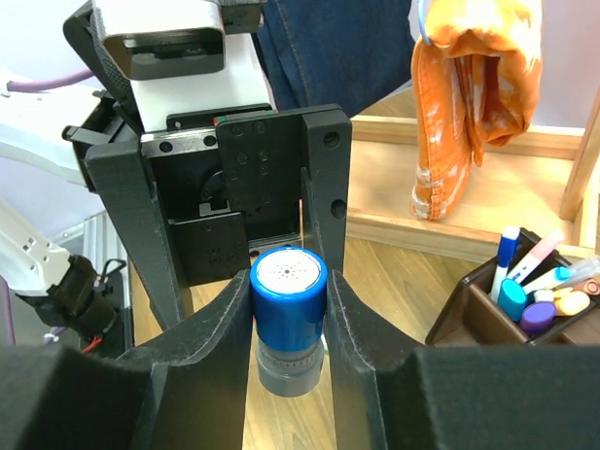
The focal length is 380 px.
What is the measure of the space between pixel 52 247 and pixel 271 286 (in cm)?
48.5

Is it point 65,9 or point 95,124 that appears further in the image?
point 65,9

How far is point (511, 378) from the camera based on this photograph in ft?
0.104

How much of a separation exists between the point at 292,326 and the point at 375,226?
17.22 inches

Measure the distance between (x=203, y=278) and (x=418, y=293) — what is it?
0.363 meters

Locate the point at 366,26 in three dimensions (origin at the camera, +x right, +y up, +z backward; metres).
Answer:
(0.077, 0.232, -0.444)

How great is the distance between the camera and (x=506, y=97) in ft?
1.289

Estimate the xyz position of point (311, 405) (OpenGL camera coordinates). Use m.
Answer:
(0.014, -0.215, -0.449)

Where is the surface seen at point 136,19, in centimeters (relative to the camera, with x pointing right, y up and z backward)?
(-5.4, 6.8, -12.6)

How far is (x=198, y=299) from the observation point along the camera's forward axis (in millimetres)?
598

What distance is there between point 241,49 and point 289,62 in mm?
276

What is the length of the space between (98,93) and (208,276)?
181 millimetres

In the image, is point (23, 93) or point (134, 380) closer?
point (134, 380)

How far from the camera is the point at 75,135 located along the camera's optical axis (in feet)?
0.851

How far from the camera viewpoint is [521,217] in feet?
1.733

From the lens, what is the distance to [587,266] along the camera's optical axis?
0.299 meters

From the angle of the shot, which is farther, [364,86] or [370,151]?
[370,151]

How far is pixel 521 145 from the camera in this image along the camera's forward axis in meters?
0.590

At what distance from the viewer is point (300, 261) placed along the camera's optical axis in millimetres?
137

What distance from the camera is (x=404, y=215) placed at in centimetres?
59.4

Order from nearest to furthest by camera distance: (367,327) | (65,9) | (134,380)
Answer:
(134,380) → (367,327) → (65,9)

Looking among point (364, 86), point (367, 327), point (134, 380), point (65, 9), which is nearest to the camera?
point (134, 380)

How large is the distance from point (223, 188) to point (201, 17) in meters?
0.083
